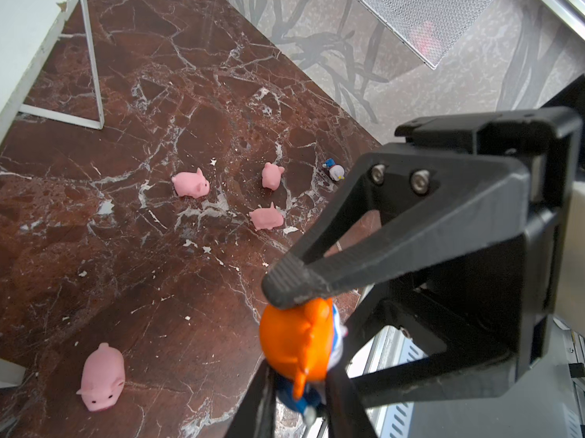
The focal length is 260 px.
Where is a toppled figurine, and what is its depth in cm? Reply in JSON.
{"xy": [267, 218], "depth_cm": 39.1}
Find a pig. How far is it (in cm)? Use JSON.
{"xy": [103, 381], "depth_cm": 22.8}
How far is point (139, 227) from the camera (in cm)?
32.4
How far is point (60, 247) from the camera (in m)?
0.279
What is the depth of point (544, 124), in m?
0.078
